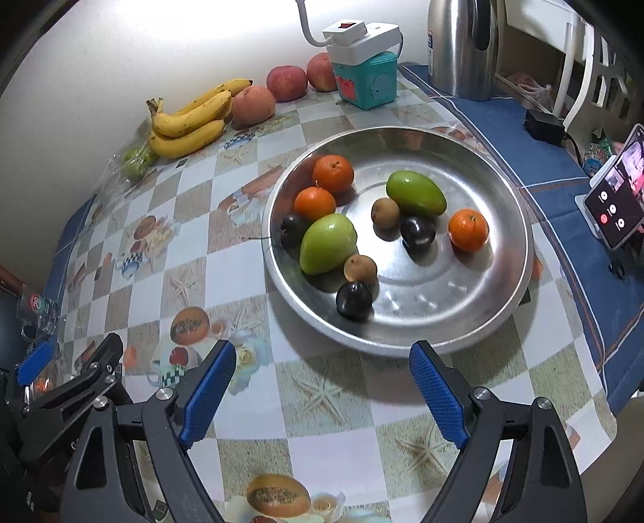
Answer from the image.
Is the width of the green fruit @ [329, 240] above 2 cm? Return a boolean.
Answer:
true
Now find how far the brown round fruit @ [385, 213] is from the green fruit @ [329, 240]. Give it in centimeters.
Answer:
5.5
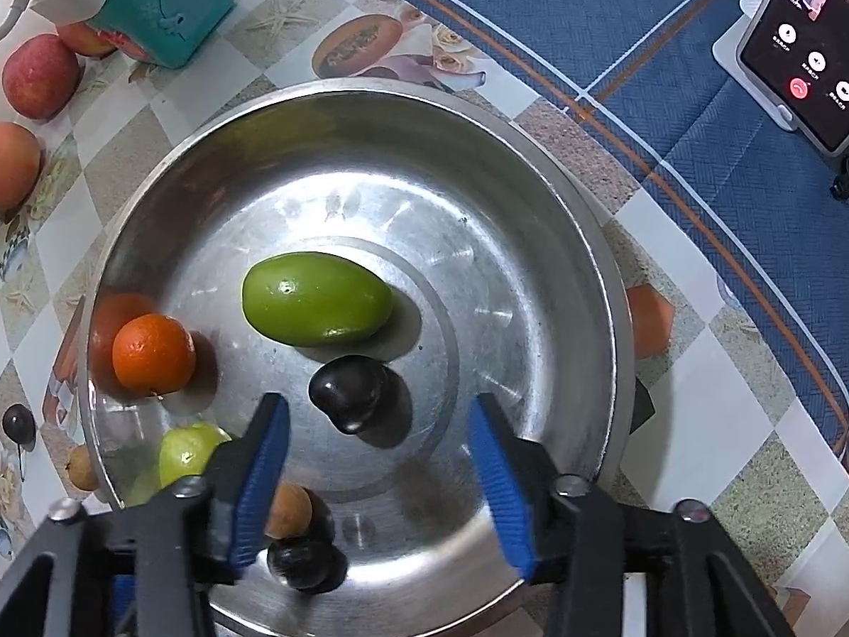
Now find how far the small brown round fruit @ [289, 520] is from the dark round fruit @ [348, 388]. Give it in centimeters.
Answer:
5.9
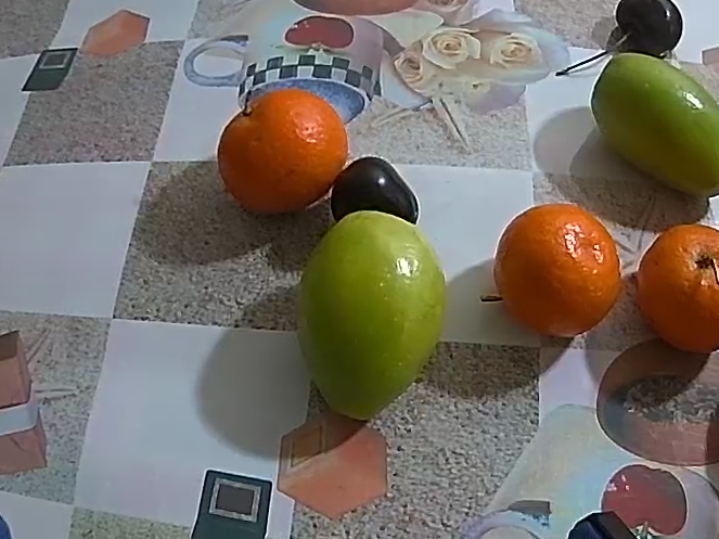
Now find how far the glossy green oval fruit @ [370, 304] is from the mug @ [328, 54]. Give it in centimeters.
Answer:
12.4
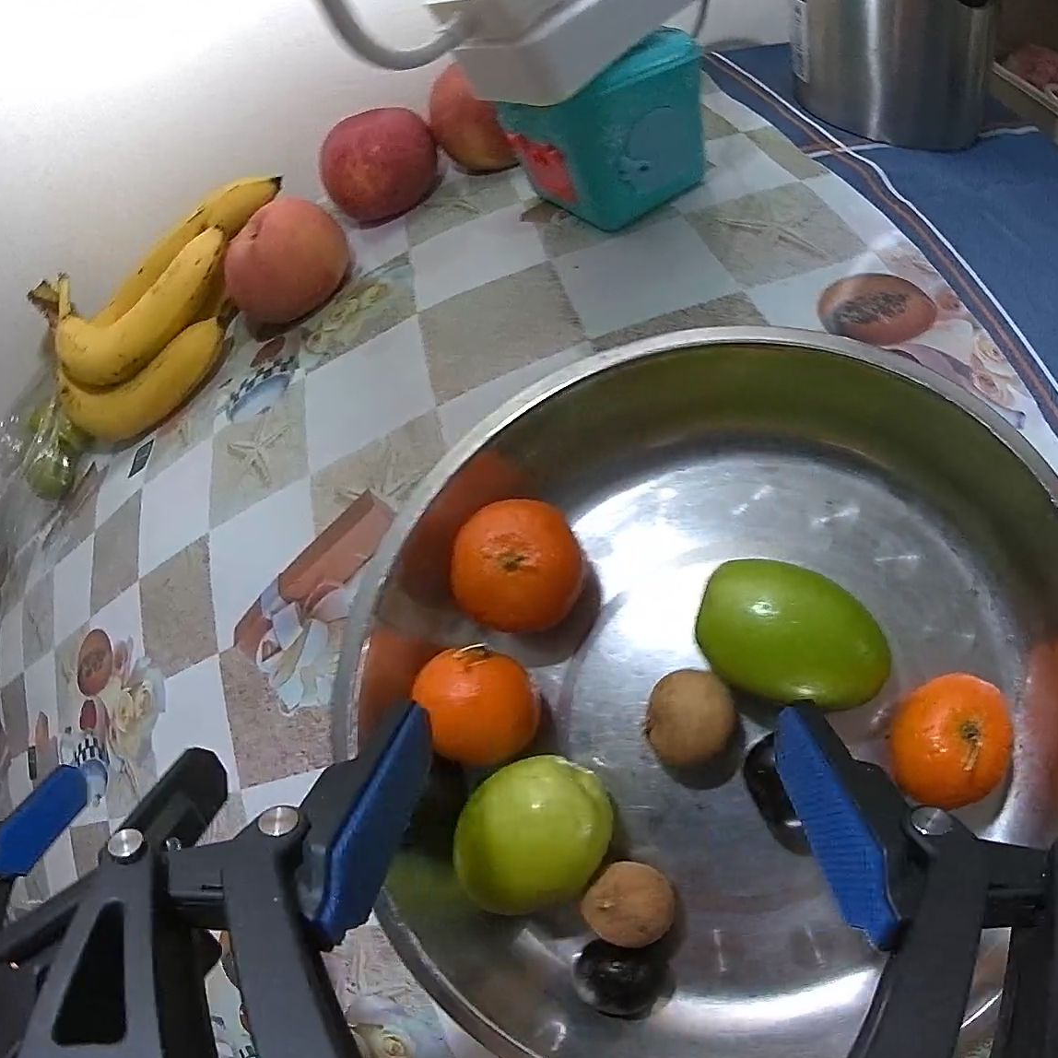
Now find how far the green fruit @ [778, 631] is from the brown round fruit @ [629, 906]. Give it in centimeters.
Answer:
8.2
